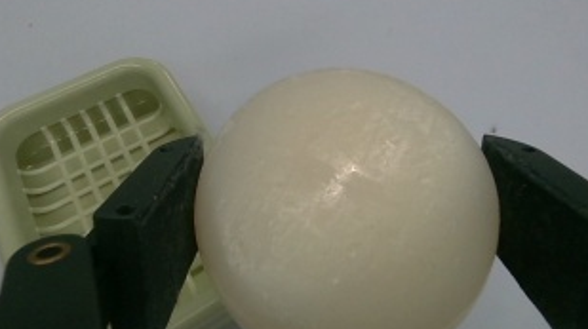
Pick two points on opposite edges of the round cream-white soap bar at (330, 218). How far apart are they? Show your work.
True size: about 5.9 cm
Opposite edges: (196, 218), (497, 218)
Size in pixels = 497 - 196 = 301 px
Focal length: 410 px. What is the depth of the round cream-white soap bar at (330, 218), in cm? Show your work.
Depth = focal length * true size / size in pixels = 410 * 5.9 / 301 = 8.0 cm
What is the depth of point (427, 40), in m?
0.248
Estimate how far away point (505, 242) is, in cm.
8.8
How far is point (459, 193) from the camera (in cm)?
7.8
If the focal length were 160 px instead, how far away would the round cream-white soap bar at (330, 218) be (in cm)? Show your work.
Depth = focal length * true size / size in pixels = 160 * 5.9 / 301 = 3.1 cm
